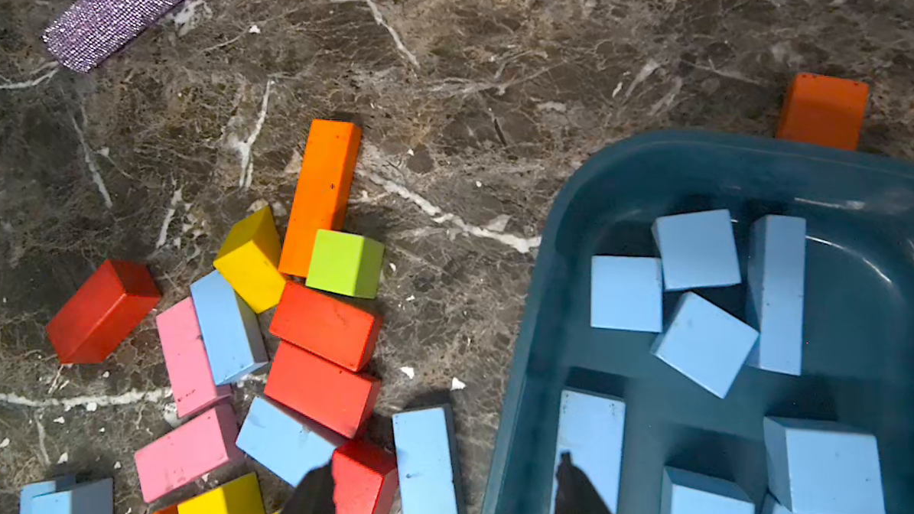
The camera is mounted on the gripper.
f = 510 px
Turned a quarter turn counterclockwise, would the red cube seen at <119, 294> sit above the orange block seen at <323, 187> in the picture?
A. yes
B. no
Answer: B
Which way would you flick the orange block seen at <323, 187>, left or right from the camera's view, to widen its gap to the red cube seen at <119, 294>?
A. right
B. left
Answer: A
